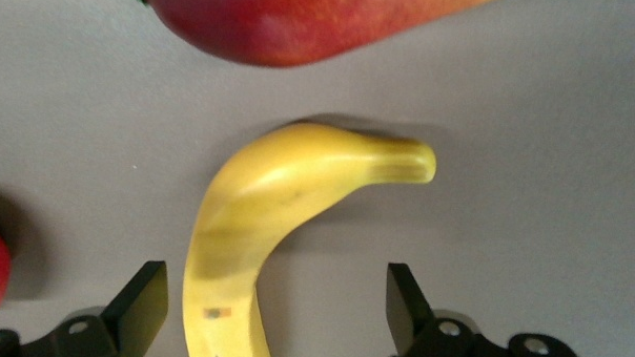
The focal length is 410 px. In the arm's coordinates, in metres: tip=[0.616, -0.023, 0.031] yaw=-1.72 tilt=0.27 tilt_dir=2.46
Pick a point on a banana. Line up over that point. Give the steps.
Banana: at (246, 246)
Where the gripper would land: (291, 236)
Gap right in the picture ≈ -0.011 m
Gap up in the picture ≈ 0.019 m, after correcting for the viewing angle (in raw pixels, the point is below the landing spot)
Picture right, in the arm's axes = (cos(yaw), sin(yaw)) = (cos(-1.72), sin(-1.72)) = (-0.149, -0.989)
Picture up, in the arm's axes = (-sin(yaw), cos(yaw)) = (0.989, -0.149)
Move = gap right · picture right + gap up · picture up = -0.011 · (-0.149, -0.989) + 0.019 · (0.989, -0.149) = (0.020, 0.008) m
New position = tip + move = (0.616, -0.023) + (0.020, 0.008) = (0.636, -0.015) m
Distance to move = √(0.020² + 0.008²) = 0.022 m
Lined up already (within 0.02 m)? 0.022 ≥ 0.02, so no
